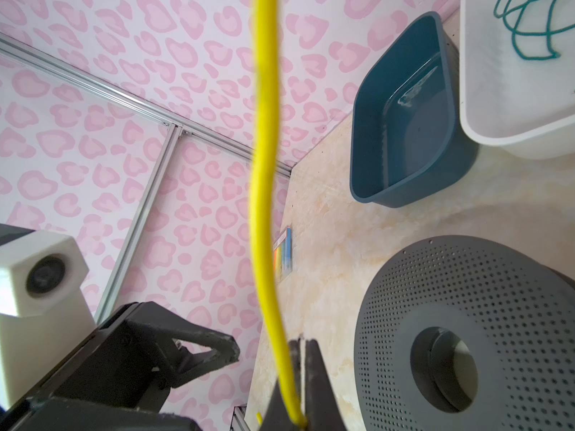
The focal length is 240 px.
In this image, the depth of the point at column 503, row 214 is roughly 226 mm.
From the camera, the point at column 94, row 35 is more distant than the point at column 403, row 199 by 287 mm.
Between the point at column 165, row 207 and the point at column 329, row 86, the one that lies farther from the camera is the point at column 165, row 207.
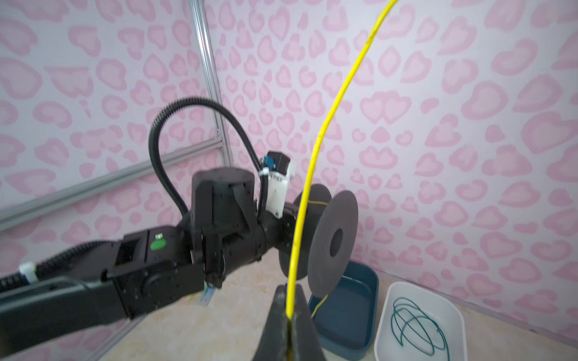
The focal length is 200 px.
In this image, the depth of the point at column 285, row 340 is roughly 64 mm.
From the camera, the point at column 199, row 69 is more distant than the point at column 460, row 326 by 261 mm.
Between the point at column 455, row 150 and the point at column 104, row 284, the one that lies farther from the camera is the point at column 455, row 150.
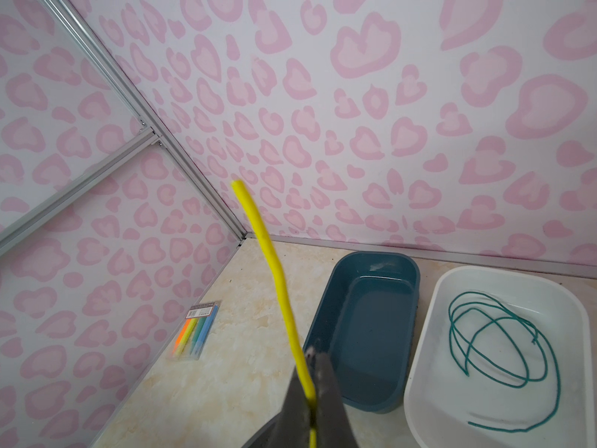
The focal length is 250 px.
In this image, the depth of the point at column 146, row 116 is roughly 680 mm.
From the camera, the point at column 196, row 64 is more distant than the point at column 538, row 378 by 214 mm.
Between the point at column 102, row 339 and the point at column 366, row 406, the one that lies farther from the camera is the point at column 102, row 339.
